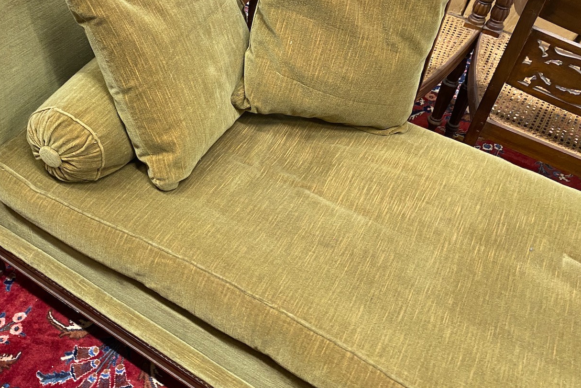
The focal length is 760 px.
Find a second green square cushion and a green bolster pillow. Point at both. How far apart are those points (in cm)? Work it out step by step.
Second green square cushion: at (163, 38), depth: about 144.1 cm
Green bolster pillow: at (80, 130), depth: about 142.5 cm
Offset in the image plane: about 23.2 cm
Depth offset = 144.1 - 142.5 = 1.6 cm
Straight-line distance = sqrt(offset in the image plane^2 + depth offset^2) = sqrt(23.2^2 + 1.6^2) = 23.3 cm
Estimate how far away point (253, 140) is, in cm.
164.8
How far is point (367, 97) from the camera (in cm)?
158.9
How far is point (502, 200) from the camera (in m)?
1.528
